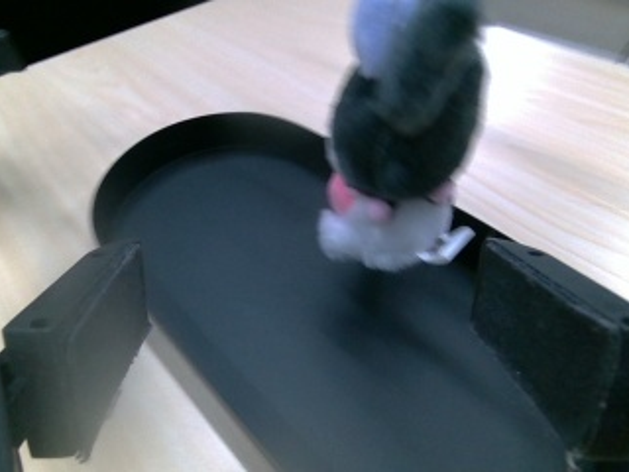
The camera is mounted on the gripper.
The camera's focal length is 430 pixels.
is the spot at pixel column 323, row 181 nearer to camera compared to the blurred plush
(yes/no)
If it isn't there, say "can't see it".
no
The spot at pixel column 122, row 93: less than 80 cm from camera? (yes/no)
yes
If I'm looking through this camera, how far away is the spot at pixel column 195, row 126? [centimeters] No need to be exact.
30 cm
